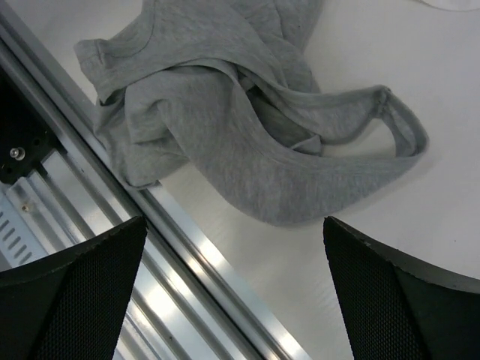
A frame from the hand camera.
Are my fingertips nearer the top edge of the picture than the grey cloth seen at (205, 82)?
No.
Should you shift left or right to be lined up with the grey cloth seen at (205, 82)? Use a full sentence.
To grasp the grey cloth seen at (205, 82), the jaws have to slide left.
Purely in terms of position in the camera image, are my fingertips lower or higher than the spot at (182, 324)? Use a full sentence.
The fingertips are higher in the camera image.
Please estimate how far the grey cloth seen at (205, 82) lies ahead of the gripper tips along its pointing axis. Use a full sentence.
The along-axis distance from the fingertips to the grey cloth seen at (205, 82) works out to 10.0 centimeters.
